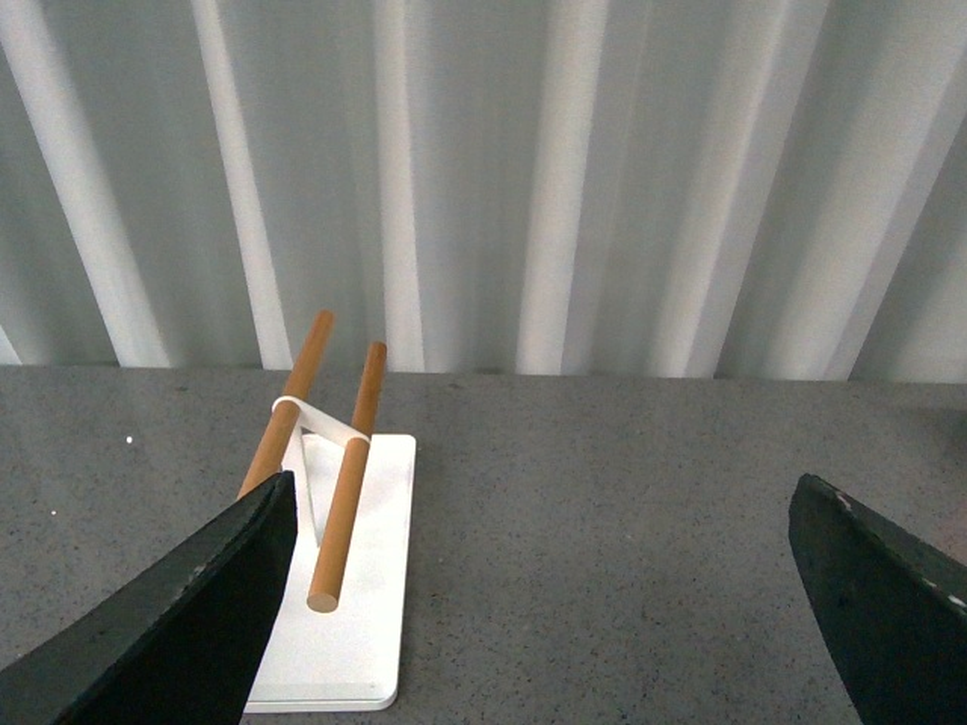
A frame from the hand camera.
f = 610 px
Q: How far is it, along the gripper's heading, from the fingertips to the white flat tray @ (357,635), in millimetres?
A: 174
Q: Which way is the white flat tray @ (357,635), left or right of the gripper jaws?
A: left
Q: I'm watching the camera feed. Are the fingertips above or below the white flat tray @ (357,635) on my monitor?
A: above
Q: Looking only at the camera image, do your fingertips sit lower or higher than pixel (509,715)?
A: higher
